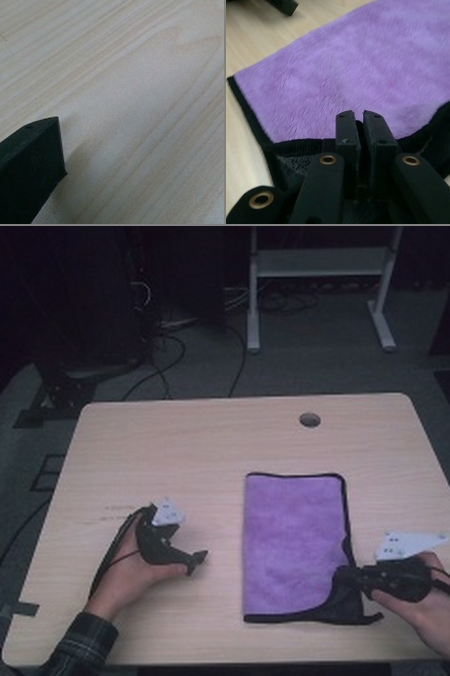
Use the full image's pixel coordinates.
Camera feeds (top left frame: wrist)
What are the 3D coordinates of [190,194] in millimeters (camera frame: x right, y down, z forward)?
(30, 32, 90)

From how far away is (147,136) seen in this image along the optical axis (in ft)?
0.34

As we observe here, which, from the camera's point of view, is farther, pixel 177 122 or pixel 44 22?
pixel 44 22

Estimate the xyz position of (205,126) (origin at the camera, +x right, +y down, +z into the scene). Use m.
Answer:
(0.041, 0.006, 0.101)

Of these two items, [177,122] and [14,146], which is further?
[177,122]

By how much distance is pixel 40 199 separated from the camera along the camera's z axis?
0.261 ft

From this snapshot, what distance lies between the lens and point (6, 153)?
68 millimetres

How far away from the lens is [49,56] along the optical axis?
0.435 feet

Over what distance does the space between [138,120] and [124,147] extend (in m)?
0.01

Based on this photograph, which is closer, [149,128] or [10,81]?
[149,128]

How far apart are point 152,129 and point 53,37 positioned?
7.6 cm

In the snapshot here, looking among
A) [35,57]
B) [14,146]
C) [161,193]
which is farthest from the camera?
[35,57]

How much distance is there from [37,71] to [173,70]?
68 mm

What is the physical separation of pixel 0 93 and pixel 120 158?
0.221 feet

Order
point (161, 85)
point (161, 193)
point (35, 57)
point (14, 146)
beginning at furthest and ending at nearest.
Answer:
point (35, 57)
point (161, 85)
point (161, 193)
point (14, 146)

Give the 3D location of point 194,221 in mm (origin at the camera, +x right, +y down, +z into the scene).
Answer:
(31, 41, 86)

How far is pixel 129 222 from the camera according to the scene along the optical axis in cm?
9.1

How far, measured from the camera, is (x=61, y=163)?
0.318 ft

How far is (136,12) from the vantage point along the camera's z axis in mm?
137

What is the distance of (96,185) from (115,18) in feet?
0.30

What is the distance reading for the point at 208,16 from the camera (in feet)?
0.42

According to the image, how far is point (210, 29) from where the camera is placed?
0.12 m
